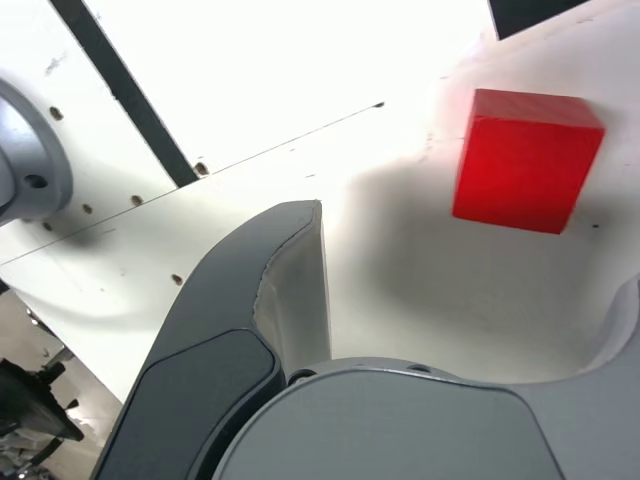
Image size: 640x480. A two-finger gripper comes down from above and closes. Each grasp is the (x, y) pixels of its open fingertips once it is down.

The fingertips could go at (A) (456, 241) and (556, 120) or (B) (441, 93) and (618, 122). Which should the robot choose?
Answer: B

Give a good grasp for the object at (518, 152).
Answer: [[447, 222], [604, 38]]

